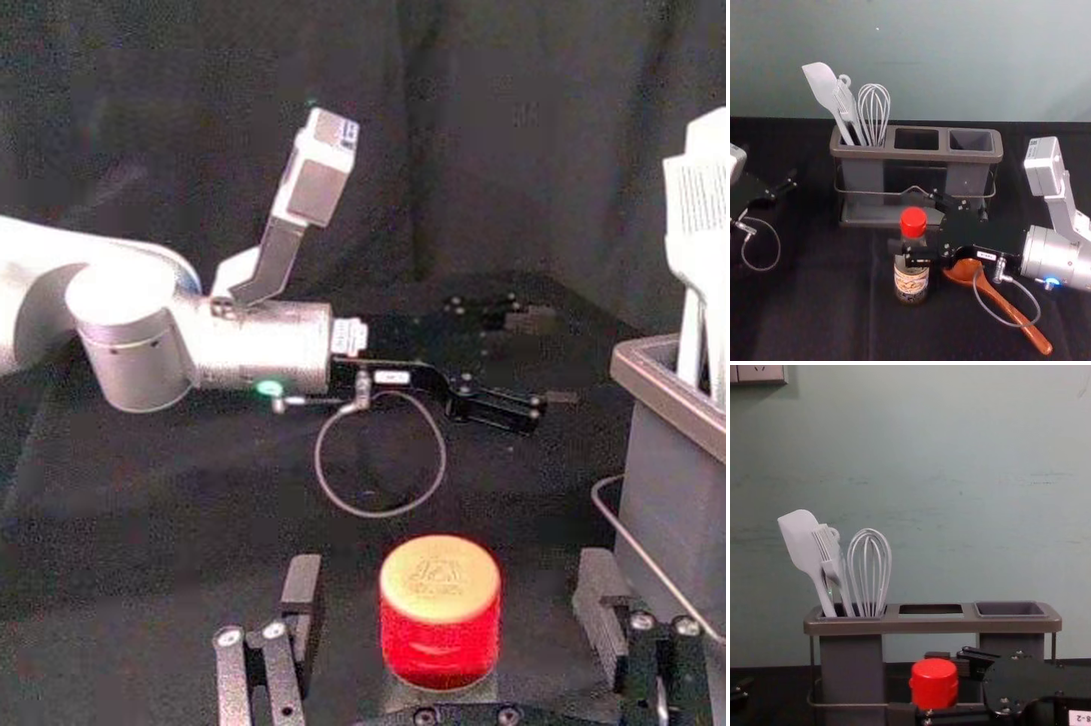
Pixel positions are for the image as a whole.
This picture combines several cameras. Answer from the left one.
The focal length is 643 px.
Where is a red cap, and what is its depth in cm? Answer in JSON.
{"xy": [441, 608], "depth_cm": 14.4}
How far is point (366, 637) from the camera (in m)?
0.347
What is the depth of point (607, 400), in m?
0.570
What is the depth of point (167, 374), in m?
0.385
